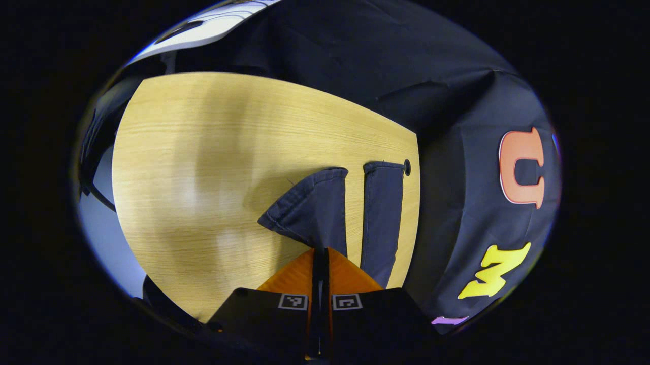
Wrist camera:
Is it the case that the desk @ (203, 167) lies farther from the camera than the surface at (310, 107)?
no

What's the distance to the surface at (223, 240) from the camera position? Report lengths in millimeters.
147

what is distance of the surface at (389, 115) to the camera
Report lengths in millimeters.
605

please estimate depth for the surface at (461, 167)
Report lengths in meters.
0.428

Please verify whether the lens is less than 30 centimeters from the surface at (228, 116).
yes

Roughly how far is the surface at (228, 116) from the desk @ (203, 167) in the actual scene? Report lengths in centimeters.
6.9

